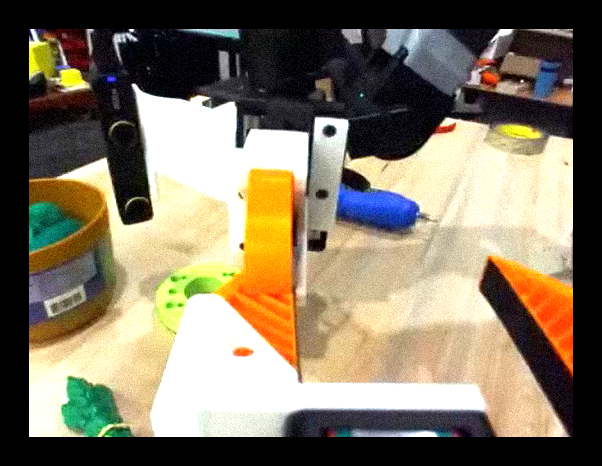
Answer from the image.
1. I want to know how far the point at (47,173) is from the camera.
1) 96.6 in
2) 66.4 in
1) 96.6 in
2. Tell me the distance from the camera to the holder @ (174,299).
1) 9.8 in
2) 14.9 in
2) 14.9 in
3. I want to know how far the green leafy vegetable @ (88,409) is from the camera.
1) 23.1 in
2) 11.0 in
2) 11.0 in
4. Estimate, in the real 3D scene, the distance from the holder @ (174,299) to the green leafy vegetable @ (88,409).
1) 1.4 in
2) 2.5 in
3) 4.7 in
3) 4.7 in
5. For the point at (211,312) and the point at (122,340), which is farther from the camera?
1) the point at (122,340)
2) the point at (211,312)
1) the point at (122,340)
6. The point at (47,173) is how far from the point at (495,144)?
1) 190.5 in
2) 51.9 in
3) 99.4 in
3) 99.4 in
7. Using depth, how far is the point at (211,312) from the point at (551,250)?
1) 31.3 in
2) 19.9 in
2) 19.9 in
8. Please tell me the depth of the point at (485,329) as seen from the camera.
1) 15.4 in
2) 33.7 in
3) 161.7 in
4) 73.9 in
1) 15.4 in
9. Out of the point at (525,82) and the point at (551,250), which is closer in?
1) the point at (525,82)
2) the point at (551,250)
2) the point at (551,250)
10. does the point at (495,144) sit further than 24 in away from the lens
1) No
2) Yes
2) Yes
